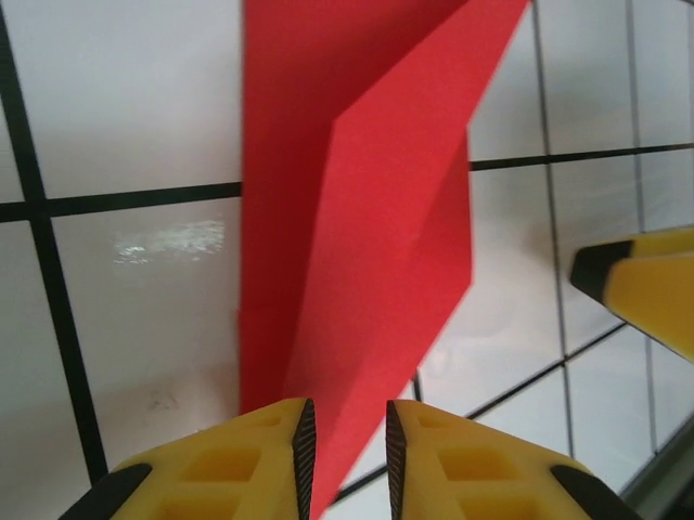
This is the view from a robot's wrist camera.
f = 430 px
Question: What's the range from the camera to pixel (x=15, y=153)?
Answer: 0.089 meters

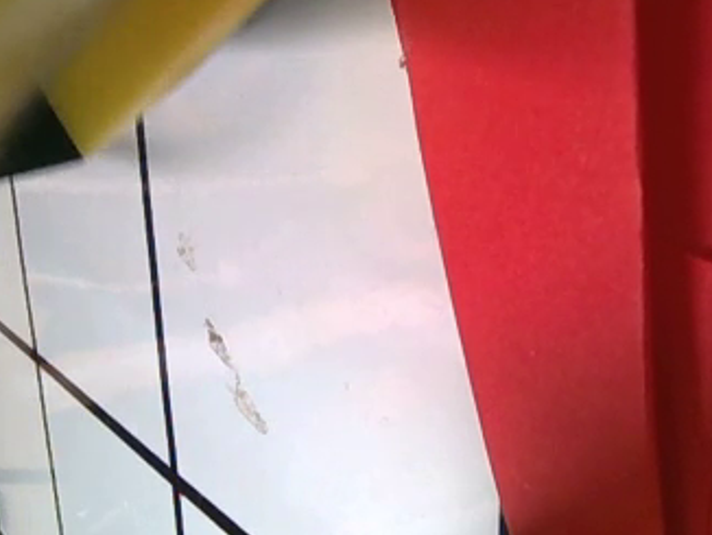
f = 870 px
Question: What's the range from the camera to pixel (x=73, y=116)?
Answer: 0.094 meters

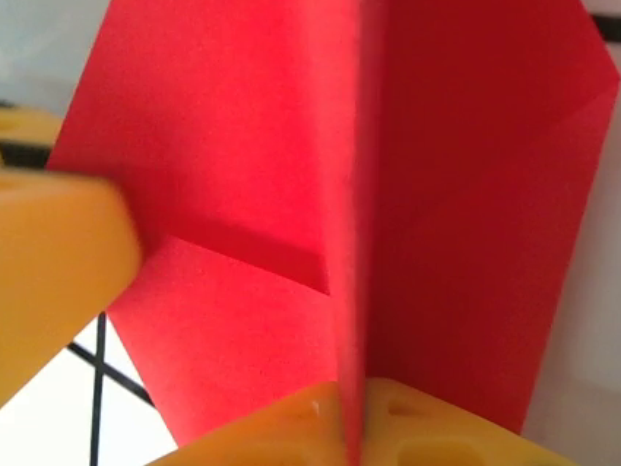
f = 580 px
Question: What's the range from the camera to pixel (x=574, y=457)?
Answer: 0.089 meters

